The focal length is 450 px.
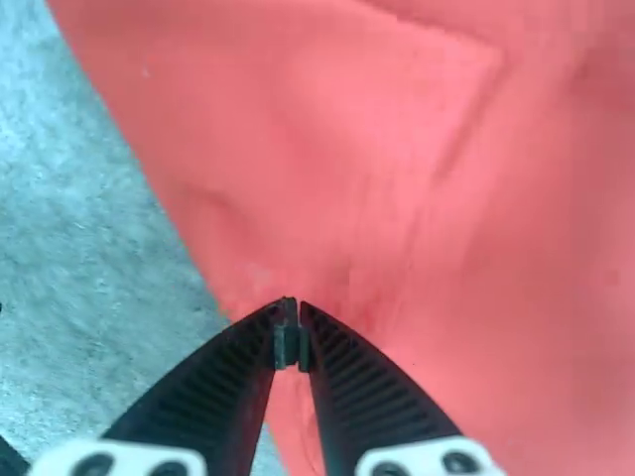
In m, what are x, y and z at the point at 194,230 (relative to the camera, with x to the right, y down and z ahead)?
(-0.040, -0.002, 0.137)

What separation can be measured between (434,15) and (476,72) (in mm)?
18

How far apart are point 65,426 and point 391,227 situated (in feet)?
0.563

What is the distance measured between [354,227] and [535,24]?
69 mm

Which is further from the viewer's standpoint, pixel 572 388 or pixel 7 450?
pixel 7 450

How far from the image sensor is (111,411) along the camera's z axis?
0.624ft

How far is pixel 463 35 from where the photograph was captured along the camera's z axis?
0.348ft

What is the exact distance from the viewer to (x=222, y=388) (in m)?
0.094

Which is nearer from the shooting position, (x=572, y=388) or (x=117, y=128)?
(x=117, y=128)

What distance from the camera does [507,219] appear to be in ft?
0.437

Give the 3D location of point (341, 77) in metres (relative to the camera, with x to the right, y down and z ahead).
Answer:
(0.004, -0.039, 0.110)

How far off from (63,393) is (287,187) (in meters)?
0.138

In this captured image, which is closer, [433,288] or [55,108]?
[55,108]

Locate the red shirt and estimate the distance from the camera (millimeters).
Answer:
[416,198], 130 millimeters

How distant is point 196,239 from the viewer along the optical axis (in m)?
0.138

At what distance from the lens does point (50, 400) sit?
0.188 metres

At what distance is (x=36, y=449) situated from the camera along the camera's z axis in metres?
0.208

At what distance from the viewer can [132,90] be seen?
0.112 meters
